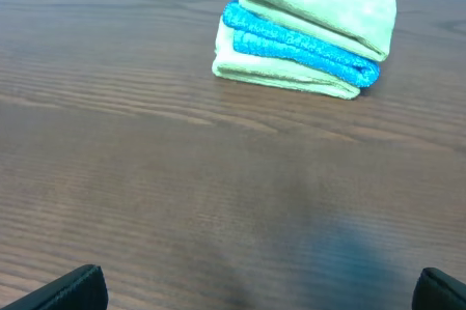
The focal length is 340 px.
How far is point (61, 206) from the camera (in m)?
0.262
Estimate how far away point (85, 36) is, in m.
0.439
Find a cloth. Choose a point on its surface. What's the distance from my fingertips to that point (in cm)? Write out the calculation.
Where the fingertips would meet: at (253, 283), depth ≈ 9.5 cm
Cloth: at (340, 8), depth ≈ 30.4 cm
Forward = object depth - fingertip depth = 30.4 - 9.5 = 20.9 cm
Right of the fingertips ≈ 7.7 cm
Down from the fingertips ≈ -17.5 cm
Distance = √(forward² + right² + down²) = √(20.9² + 7.7² + (-17.5)²) = 28.3 cm
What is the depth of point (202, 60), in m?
0.399
